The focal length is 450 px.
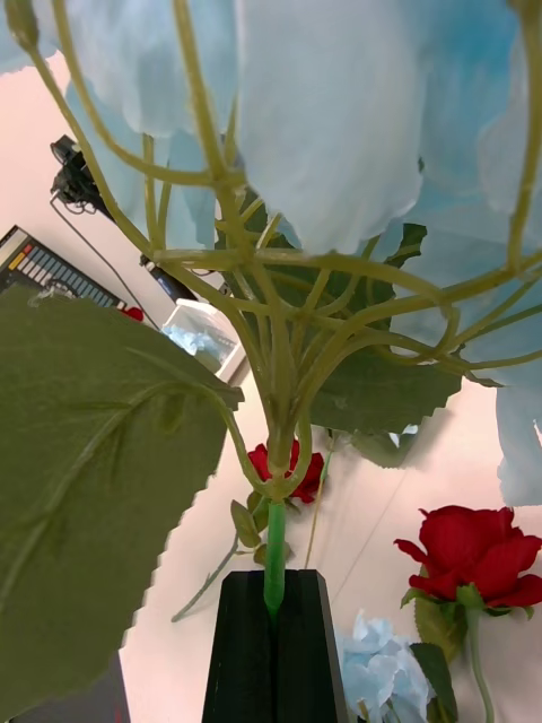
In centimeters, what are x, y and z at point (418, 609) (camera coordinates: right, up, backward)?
(12.0, -19.3, -34.4)

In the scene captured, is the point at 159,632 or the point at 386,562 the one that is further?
the point at 159,632

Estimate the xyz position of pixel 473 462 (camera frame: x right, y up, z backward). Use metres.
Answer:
(0.179, -0.086, -0.380)

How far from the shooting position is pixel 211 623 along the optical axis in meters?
0.524

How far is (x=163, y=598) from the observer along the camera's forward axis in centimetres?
63.2

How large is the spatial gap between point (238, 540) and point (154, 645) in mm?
189

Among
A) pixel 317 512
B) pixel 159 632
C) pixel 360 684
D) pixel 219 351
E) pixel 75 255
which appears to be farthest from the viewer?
pixel 75 255

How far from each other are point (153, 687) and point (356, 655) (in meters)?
0.389

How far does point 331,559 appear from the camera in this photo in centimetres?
44.0

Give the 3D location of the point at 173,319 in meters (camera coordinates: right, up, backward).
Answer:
(-0.208, 0.099, -1.007)

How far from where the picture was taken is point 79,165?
112.9 centimetres

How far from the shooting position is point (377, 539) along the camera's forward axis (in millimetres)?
411

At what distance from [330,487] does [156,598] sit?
1.130ft

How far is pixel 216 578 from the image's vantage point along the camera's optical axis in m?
0.561

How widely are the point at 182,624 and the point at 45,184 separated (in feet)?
7.241

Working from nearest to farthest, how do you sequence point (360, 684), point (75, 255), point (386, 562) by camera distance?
point (360, 684), point (386, 562), point (75, 255)

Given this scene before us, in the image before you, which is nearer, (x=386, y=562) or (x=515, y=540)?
(x=515, y=540)

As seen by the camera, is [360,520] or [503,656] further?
[360,520]

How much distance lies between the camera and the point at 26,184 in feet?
6.948

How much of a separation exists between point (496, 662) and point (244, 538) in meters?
0.283

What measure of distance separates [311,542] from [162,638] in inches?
10.98

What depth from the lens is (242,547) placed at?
0.556m

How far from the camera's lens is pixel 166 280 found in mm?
1319
